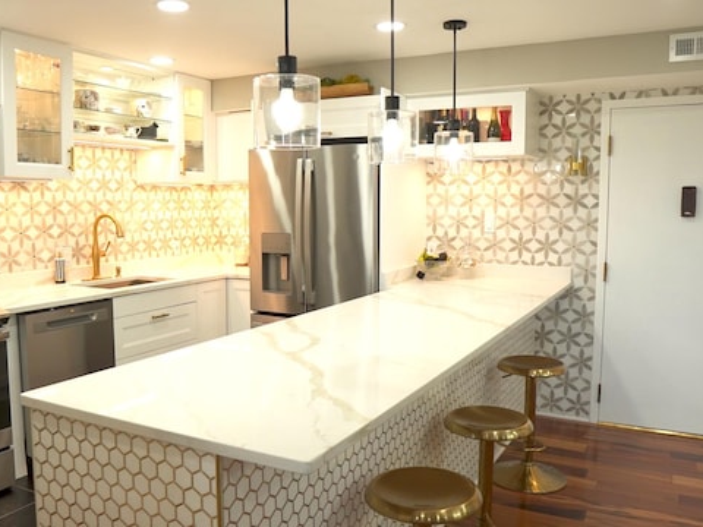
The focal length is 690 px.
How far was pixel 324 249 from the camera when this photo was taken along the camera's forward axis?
4.34 metres

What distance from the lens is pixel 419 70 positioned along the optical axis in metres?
4.27

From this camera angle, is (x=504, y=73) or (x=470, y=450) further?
(x=504, y=73)

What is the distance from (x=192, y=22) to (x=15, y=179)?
1296 millimetres

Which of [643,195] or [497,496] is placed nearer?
[497,496]

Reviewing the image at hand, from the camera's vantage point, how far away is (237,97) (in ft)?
16.1

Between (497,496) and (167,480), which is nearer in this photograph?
(167,480)

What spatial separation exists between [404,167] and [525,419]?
2198 millimetres

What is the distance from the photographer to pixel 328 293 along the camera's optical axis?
4.35 meters

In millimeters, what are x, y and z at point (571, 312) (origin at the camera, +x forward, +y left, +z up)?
(4538, -1439, -321)

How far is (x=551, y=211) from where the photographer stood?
4522 millimetres

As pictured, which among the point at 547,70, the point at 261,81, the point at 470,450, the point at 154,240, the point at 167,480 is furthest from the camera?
the point at 154,240

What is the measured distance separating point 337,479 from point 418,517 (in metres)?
0.37

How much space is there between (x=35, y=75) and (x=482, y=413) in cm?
294

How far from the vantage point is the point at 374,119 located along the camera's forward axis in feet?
8.67

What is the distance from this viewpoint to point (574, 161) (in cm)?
443

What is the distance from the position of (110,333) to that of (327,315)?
147 centimetres

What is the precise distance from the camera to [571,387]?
15.0 ft

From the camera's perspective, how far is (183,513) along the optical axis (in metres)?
1.64

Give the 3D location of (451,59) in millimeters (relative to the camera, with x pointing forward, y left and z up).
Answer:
(4183, -606, 1237)

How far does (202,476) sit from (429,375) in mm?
769

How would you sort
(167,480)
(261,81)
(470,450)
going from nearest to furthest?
(167,480) → (261,81) → (470,450)

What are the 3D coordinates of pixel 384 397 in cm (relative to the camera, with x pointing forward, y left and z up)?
(185, -9, -36)
